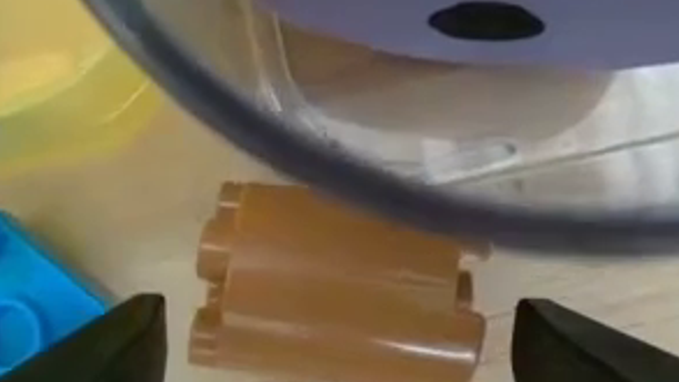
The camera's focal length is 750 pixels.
In camera coordinates, the spot at pixel [383, 147] has a depth of 14.2cm.
The camera is separated from the spot at pixel [181, 297] by 13.7cm.
Going straight from the spot at pixel [360, 10] to the spot at pixel [441, 100] covers 4.4cm.
Judging by eye, the spot at pixel [441, 100] is 14.2cm from the camera.
The spot at pixel [360, 10] has a depth from the camera of 10.2cm.
Seen from the camera, the spot at pixel [79, 274] lies at a depth of 13.6cm.
